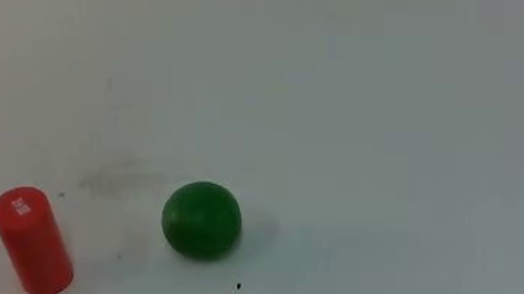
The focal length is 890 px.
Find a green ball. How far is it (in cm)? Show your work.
Location: (199, 213)
Endpoints: (162, 221), (240, 221)
Size in pixels = 240 - 162 = 78 px
Actual size: about 4.2 cm
Depth = focal length * actual size / size in pixels = 890 * 4.2 / 78 = 47.9 cm
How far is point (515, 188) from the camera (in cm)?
53.9
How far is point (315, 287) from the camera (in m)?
0.49
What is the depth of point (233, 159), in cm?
56.1
